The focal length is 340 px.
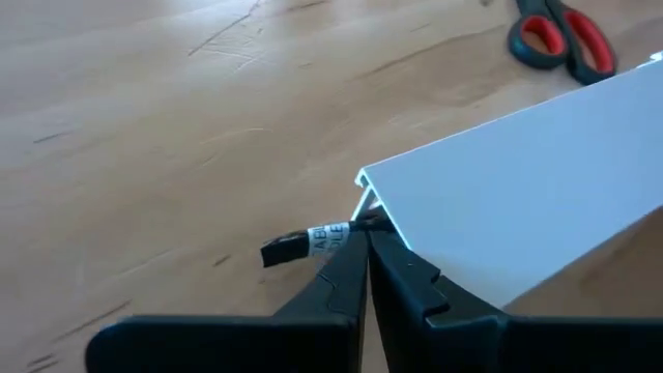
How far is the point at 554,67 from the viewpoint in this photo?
220 mm

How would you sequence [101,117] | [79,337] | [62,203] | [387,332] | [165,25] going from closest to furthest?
1. [387,332]
2. [79,337]
3. [62,203]
4. [101,117]
5. [165,25]

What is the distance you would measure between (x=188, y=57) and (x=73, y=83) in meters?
0.054

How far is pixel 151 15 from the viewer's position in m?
0.189

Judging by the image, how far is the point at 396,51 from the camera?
0.206 meters

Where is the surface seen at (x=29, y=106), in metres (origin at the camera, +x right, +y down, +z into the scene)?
(-0.137, -0.038, 0.150)

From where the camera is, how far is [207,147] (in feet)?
0.504

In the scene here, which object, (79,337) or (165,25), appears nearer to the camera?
(79,337)

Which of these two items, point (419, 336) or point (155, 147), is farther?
point (155, 147)

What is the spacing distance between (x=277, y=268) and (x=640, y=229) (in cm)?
18.2

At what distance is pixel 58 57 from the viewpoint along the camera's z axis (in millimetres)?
165

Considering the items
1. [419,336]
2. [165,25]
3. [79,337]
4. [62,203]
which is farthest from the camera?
[165,25]

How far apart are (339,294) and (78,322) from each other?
4.10 inches

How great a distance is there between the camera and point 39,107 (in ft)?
0.493

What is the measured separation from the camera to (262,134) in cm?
16.2

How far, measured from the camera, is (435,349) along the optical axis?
0.054 m

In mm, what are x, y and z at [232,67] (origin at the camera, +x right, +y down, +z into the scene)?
(-54, -65, 179)

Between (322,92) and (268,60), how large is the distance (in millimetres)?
36

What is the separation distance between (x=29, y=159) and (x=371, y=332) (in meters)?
0.156

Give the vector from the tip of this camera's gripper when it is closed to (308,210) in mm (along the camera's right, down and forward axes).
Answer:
(-21, -10, 37)

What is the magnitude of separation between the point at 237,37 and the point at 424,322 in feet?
0.611

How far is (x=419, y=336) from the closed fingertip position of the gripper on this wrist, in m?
0.049

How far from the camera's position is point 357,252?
8.7 centimetres

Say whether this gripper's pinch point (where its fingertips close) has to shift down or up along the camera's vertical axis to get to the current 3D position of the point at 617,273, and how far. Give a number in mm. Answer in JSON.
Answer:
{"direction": "down", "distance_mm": 20}

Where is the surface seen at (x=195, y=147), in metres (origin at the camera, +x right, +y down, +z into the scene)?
(-0.063, -0.019, 0.153)

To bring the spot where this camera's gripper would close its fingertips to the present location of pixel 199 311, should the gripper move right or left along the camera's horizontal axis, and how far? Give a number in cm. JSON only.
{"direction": "left", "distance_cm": 5.9}

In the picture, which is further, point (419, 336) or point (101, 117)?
point (101, 117)
